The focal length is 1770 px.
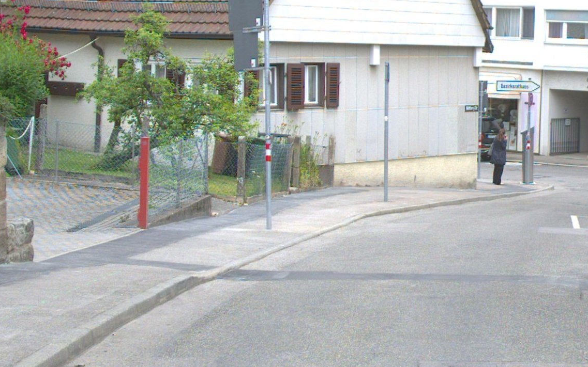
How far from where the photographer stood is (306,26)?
40.4 metres

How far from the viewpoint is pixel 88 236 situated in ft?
79.1

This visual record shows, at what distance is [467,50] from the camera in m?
45.5

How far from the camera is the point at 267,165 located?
33.5 m

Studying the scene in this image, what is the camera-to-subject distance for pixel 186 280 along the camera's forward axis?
57.3 feet

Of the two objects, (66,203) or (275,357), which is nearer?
(275,357)

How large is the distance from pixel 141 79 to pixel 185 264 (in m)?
15.5

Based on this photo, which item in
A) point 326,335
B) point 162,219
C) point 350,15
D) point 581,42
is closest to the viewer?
point 326,335

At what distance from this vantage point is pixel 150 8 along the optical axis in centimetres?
4179

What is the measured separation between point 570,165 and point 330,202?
3001cm

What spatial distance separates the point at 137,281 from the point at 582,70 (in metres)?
52.5

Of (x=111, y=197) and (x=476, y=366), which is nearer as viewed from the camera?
(x=476, y=366)

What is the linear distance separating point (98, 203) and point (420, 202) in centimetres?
1033

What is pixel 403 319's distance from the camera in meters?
14.9

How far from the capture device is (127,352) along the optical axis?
1280cm

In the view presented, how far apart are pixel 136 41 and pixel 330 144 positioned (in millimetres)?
5166

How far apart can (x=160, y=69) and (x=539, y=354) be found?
30015 mm

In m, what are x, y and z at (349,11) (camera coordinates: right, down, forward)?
(1.31, -4.00, 41.47)

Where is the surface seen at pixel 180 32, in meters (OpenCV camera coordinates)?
(-2.30, -3.06, 36.14)

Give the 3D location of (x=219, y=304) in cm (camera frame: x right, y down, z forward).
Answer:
(-69, 112, 1650)

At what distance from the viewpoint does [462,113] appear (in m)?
45.5

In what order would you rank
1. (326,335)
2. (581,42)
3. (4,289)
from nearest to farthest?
(326,335) < (4,289) < (581,42)

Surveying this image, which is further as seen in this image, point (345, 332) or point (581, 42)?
point (581, 42)
